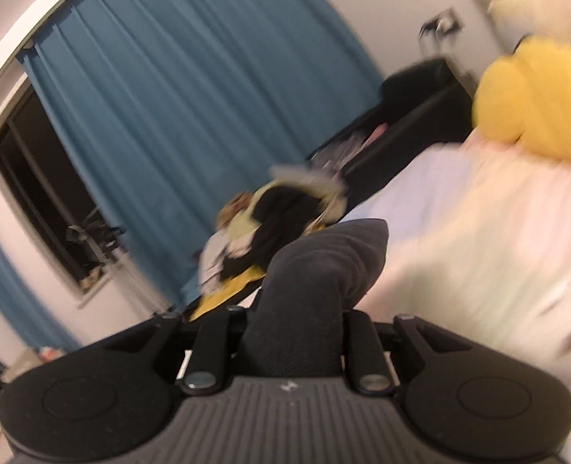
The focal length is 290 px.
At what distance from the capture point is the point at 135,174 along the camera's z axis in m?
1.415

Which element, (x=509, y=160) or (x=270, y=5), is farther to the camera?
(x=270, y=5)

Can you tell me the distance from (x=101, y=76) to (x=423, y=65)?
164.4 centimetres

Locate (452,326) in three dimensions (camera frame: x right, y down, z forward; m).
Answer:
(0.177, 0.101, 0.265)

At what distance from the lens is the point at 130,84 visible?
4.205 ft

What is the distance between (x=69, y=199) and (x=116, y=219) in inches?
20.52

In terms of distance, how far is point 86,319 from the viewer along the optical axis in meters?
1.619

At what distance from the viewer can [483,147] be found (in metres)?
0.461

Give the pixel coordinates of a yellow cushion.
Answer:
[544, 100]

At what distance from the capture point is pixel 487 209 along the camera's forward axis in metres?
0.338

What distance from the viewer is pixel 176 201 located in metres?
1.490

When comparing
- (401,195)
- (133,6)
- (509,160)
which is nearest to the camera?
(509,160)

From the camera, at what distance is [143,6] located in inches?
45.42

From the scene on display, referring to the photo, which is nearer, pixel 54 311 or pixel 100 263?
pixel 100 263

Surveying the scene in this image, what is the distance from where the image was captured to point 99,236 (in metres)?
1.187

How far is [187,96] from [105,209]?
73.5 cm

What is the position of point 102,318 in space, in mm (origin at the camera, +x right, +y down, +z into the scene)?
(-1221, 583, 1634)

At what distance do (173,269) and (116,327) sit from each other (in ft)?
2.191
